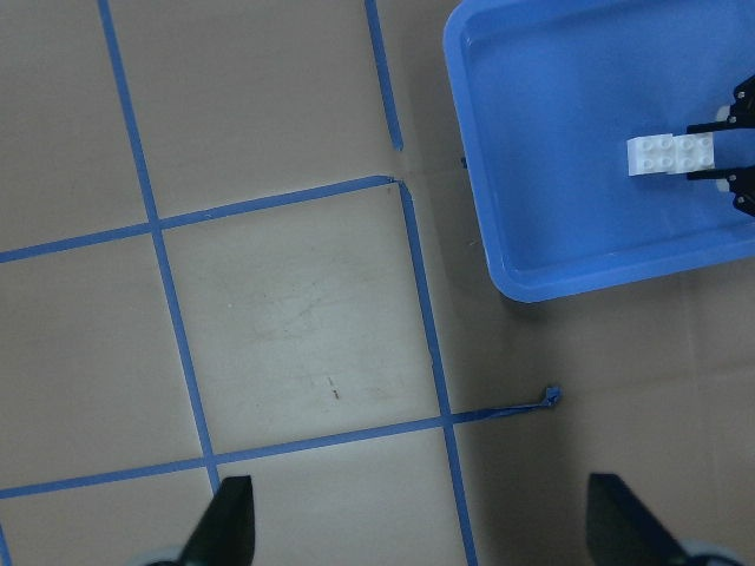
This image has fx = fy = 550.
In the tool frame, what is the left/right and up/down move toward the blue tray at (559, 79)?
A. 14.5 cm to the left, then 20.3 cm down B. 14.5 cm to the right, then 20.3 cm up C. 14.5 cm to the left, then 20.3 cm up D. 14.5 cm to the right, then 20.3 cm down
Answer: B.
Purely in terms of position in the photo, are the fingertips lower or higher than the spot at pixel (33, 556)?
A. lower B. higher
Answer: B.
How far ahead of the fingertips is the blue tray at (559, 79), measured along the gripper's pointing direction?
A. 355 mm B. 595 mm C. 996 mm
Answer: A.
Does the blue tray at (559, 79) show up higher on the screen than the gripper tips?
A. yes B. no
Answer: A.
